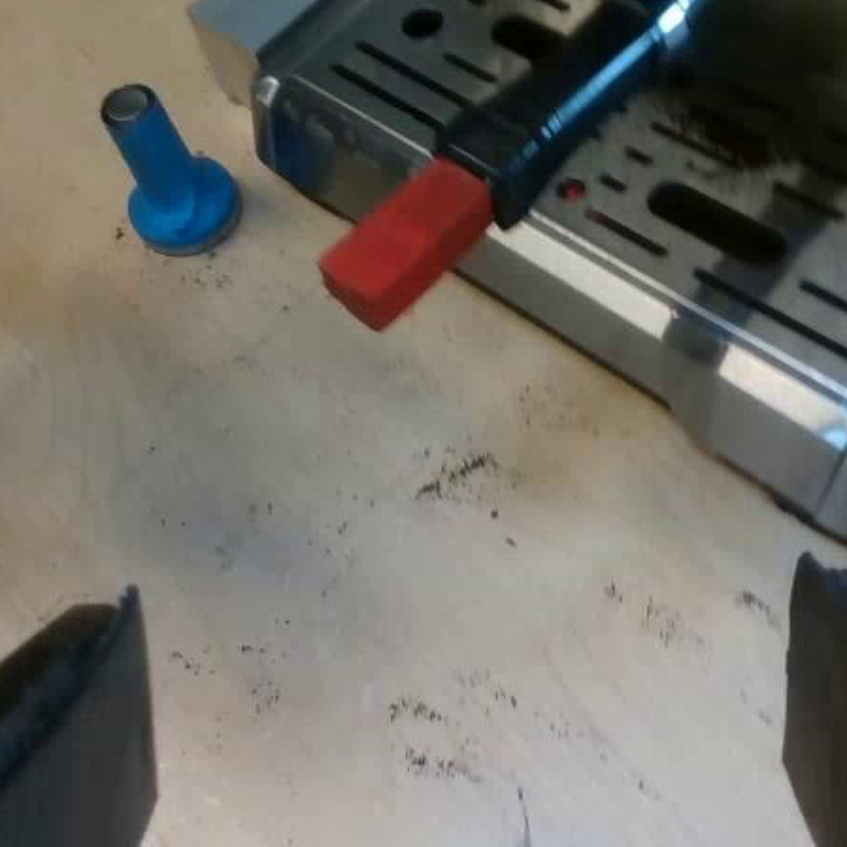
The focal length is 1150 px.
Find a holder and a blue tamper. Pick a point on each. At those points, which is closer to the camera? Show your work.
Holder: at (583, 83), depth ≈ 32.3 cm
Blue tamper: at (174, 183), depth ≈ 51.0 cm
Comparison: 32.3 < 51.0
Closer: holder
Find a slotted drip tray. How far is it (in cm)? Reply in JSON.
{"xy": [744, 244], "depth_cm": 42.1}
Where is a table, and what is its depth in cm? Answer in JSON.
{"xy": [308, 508], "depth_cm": 45.5}
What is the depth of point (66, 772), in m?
0.087
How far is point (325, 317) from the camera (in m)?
0.502
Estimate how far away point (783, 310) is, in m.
0.398
